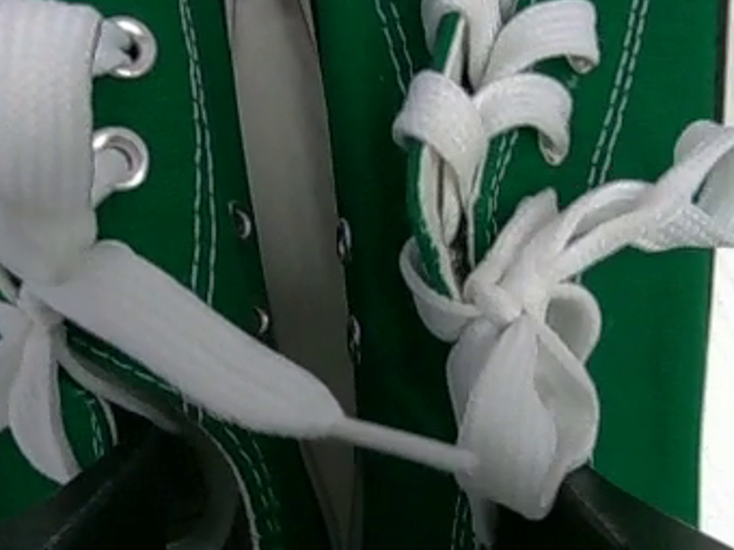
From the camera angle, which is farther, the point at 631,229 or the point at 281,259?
the point at 281,259

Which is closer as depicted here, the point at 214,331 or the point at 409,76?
the point at 214,331

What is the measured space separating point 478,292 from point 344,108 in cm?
5.1

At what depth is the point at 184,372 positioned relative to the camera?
98 mm

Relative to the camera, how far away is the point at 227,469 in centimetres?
12.6

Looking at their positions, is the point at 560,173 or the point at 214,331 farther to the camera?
the point at 560,173

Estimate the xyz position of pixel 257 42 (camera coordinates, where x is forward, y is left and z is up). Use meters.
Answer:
(0.203, 0.026, 0.054)

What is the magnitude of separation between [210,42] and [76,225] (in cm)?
5.1

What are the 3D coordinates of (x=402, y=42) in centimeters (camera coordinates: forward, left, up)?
(14.2, -0.6, 3.8)

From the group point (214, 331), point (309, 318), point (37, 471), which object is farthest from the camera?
point (309, 318)

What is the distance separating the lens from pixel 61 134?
0.322 feet

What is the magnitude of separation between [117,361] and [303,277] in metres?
0.08

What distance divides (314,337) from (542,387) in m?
0.09

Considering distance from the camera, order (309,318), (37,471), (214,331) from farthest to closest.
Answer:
(309,318), (37,471), (214,331)

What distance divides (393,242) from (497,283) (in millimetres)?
28

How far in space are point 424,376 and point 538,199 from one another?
3.2 centimetres

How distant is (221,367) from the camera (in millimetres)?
98

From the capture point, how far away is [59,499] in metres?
0.11

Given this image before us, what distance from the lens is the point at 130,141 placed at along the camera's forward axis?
4.84 inches

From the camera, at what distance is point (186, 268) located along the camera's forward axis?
12.4 centimetres

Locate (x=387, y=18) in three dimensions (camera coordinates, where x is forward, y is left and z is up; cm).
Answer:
(14.4, -0.3, 4.2)

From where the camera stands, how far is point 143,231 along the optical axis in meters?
0.12

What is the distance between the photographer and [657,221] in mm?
125
